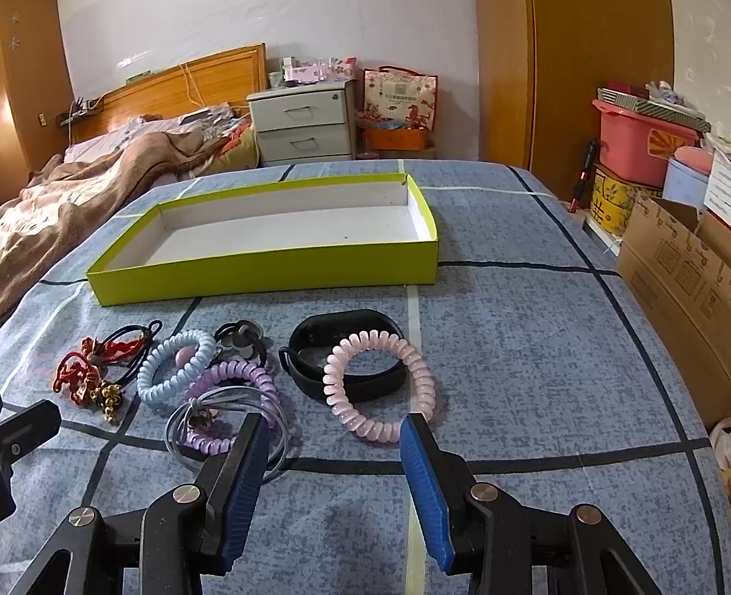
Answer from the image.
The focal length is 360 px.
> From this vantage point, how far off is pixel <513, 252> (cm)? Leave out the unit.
28.1
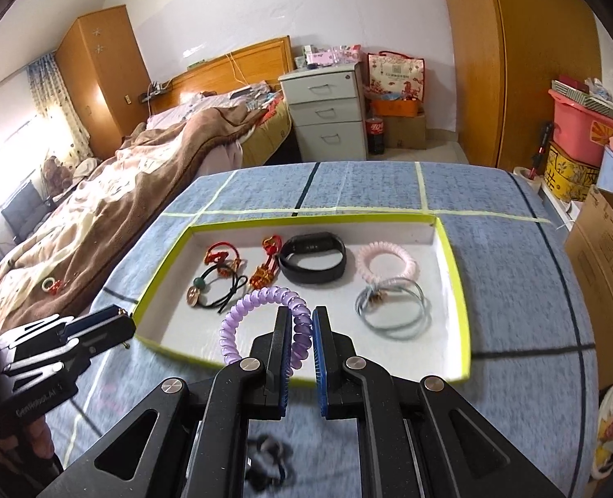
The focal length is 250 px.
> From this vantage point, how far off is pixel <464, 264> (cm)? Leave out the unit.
20.2
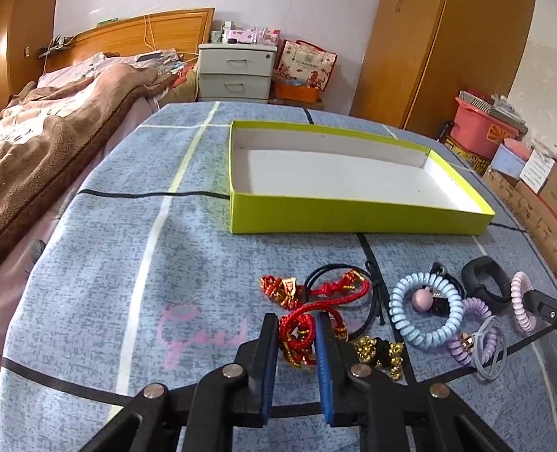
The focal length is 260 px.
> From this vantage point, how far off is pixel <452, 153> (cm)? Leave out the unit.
43.9
